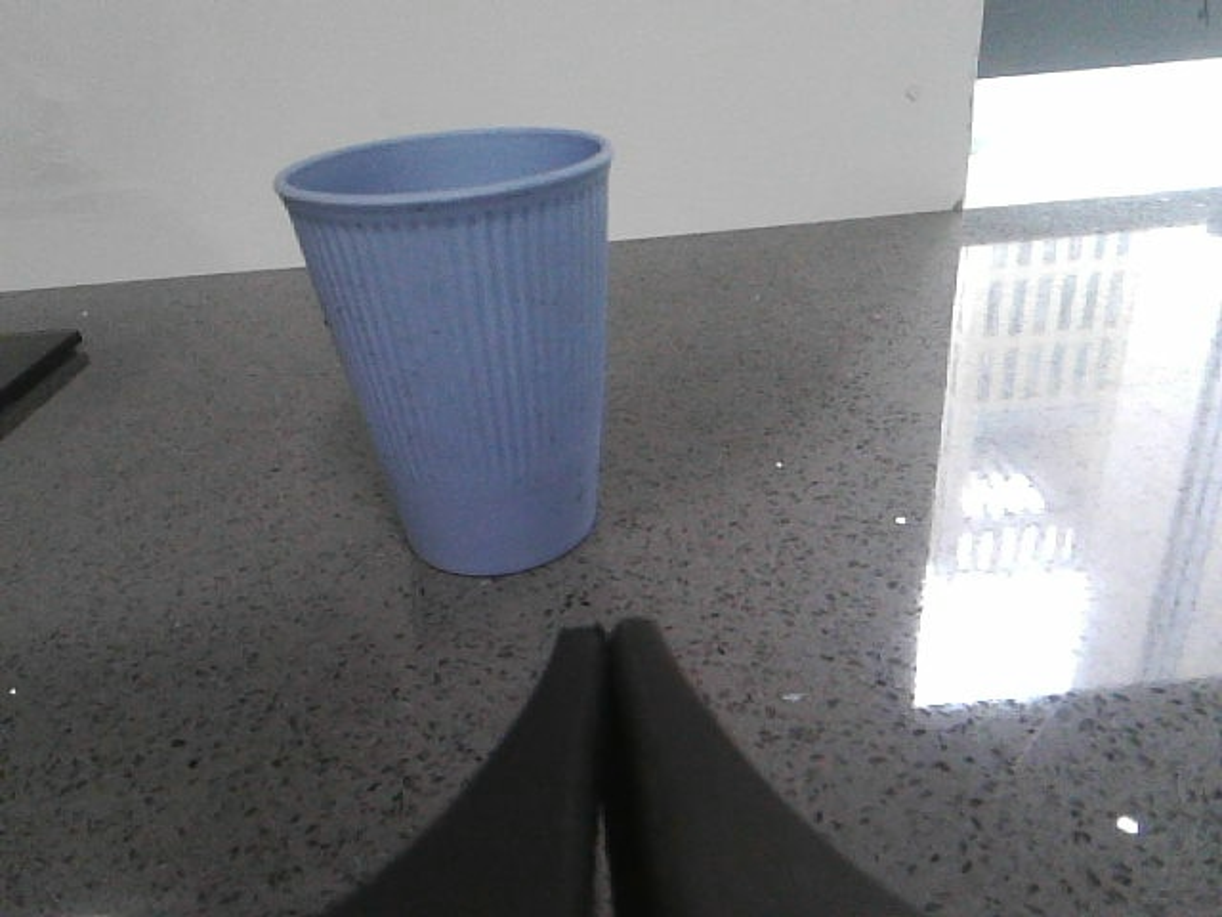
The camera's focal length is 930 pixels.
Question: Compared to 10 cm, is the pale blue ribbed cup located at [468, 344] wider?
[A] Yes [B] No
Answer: B

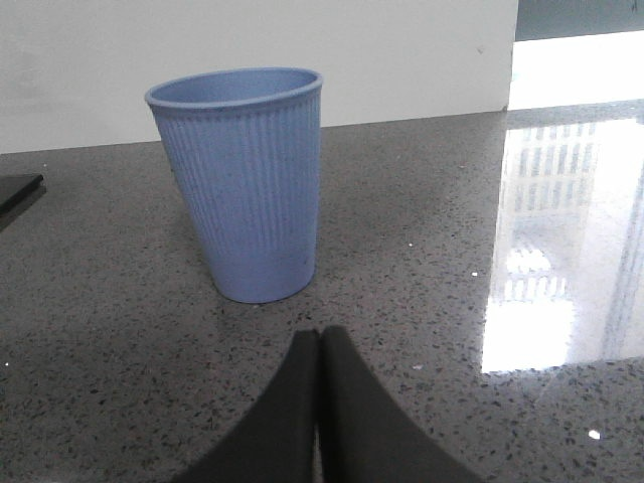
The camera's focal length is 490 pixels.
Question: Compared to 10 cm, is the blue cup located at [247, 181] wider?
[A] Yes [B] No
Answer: B

